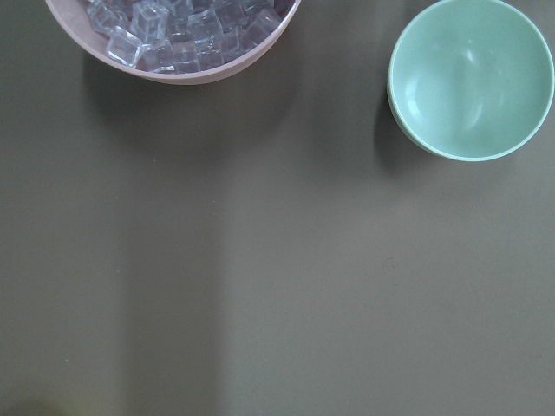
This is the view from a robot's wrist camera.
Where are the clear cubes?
The clear cubes are inside the pink bowl.
I need to know: is the spot at (159,116) over 9 inches from the camera? Answer in JSON.
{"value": true}
What is the depth value of the green bowl at pixel (473,77), in inches? Roughly is fine. Answer in JSON.
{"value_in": 15}
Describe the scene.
Two bowls sit on a plain grey surface near the top of the view. The pink one on the left holds many clear cubes, and the pale green one on the right looks empty. The rest of the surface is mostly bare, with soft shadows.
The spot at (534,395) is how far from the camera, in inches? Roughly is fine. Answer in JSON.
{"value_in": 15}
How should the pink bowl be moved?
Grip the rim and keep it level.
